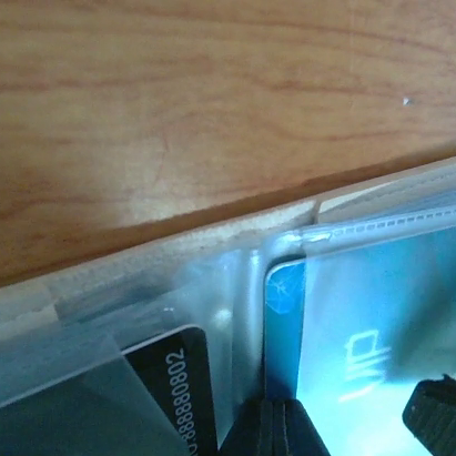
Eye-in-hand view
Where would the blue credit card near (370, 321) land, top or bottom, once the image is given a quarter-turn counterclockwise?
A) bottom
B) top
B) top
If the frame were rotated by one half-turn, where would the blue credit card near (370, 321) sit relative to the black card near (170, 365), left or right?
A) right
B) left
B) left
